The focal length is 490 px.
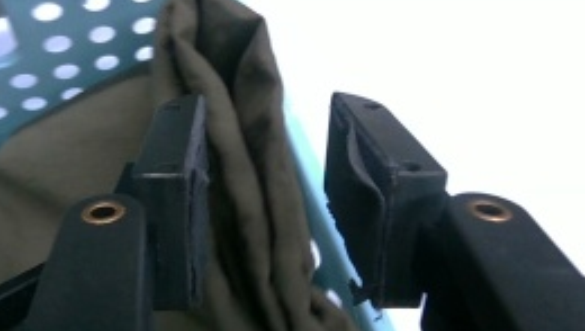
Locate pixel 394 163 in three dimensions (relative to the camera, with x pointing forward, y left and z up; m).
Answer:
(0.083, -0.017, 0.000)

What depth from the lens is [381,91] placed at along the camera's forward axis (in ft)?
0.819

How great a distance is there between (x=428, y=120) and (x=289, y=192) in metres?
0.134

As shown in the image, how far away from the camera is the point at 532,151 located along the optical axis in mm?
260

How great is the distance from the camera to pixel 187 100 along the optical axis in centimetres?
10.6

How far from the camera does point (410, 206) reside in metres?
0.083

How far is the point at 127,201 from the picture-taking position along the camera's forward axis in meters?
0.075

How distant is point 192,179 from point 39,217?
122 mm

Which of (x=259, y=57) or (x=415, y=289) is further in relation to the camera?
(x=259, y=57)

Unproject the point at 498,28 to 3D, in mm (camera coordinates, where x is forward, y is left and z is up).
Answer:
(285, -114, 77)

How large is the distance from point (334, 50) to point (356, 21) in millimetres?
24

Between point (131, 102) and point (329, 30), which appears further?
point (329, 30)

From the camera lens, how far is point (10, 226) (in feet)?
0.568

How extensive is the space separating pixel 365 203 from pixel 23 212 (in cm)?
14.4

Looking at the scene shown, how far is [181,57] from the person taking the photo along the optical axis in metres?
0.148

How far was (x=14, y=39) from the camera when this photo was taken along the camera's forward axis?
0.147m

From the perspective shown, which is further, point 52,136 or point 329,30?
point 329,30

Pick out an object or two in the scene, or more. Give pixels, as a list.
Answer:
- cloth (241,95)
